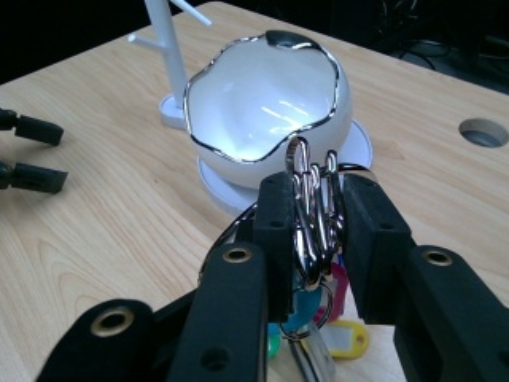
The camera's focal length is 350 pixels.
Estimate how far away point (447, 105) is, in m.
0.397
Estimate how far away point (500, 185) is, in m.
0.312
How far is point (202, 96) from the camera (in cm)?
28.4
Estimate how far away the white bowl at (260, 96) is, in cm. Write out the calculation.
True size ≈ 12.4 cm
Opposite edges: (192, 136), (342, 72)
Size in the image = √((342 - 192)² + (136 - 72)²) = 163 px
Distance from the camera = focal length × true size / size in the image = 350 × 12.4 / 163 = 26.6 cm
